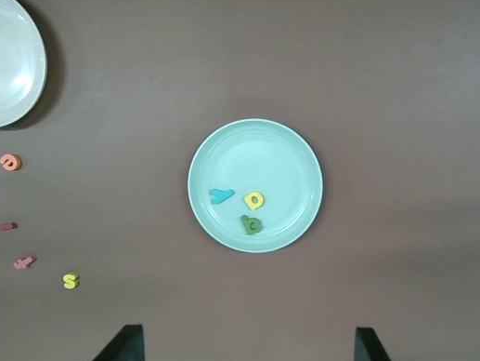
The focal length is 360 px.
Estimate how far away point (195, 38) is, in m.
0.520
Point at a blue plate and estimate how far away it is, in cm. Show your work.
Location: (252, 155)
Edges: (188, 186), (322, 186)
Apparent span = 322 - 188 = 134 px
Actual span: about 19.9 cm
Depth = focal length * actual span / apparent span = 360 * 19.9 / 134 = 53.5 cm
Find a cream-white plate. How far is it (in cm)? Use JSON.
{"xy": [10, 48], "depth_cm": 52.8}
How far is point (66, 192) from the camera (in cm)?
56.9
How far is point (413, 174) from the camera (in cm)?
54.1
